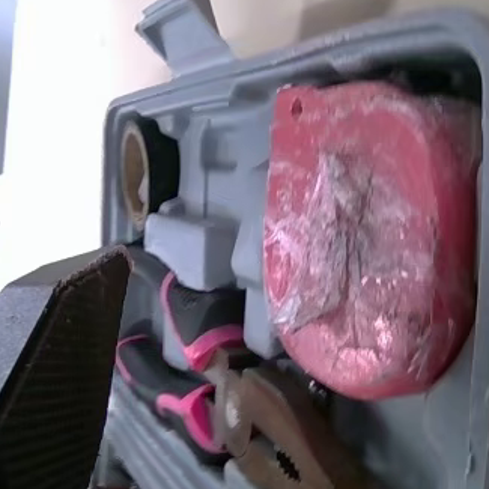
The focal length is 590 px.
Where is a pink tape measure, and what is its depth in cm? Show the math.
Position in the image: (369, 246)
Opposite edges: (364, 399), (374, 82)
Span in pixels = √((374 − 364)² + (399 − 82)²) = 317 px
True span ≈ 4.9 cm
Distance from the camera = focal length × true span / span in pixels = 590 × 4.9 / 317 = 9.1 cm
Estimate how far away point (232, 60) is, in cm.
13.5
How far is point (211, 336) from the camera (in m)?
0.158
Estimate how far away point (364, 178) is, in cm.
8.8
